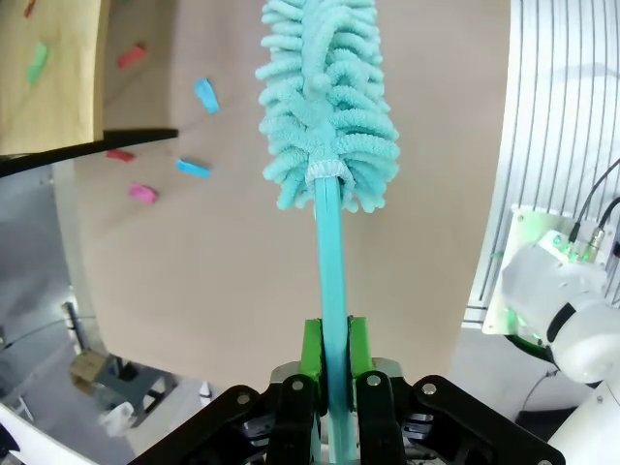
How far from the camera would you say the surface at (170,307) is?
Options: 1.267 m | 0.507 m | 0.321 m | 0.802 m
0.507 m
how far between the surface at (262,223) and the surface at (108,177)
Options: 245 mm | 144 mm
245 mm
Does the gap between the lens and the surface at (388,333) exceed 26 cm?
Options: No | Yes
Yes
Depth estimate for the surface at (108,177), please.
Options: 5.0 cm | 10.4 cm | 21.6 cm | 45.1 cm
45.1 cm
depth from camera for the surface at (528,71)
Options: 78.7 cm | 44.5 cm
44.5 cm
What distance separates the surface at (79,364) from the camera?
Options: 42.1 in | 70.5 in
70.5 in
